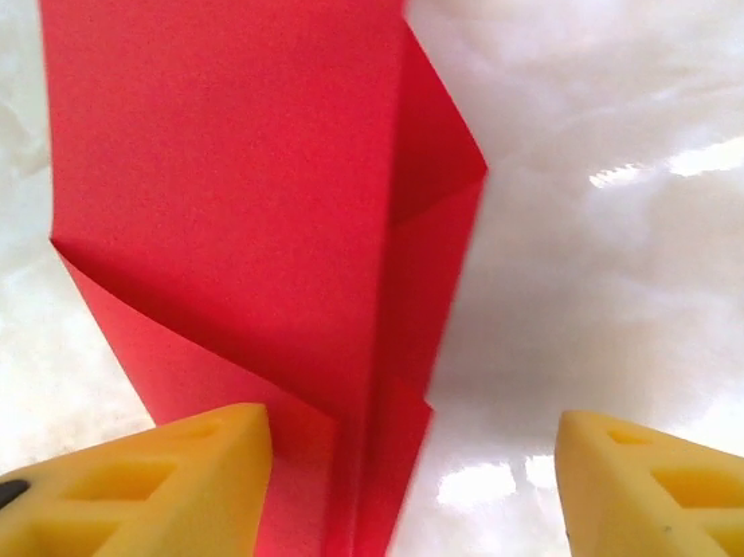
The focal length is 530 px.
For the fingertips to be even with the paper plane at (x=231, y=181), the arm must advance 3.3 cm.
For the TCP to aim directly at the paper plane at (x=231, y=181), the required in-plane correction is 3.8 cm left and 3.5 cm up.
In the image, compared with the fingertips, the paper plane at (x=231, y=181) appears higher.
